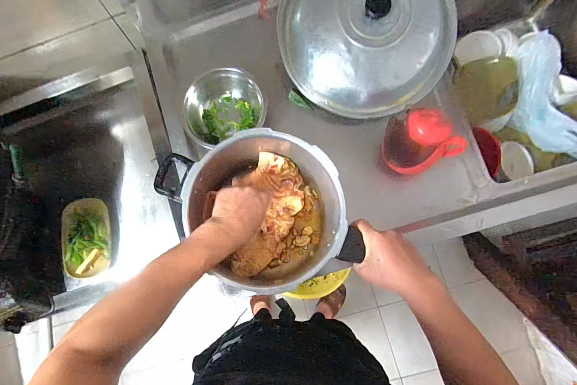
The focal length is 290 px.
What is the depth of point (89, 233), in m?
0.716
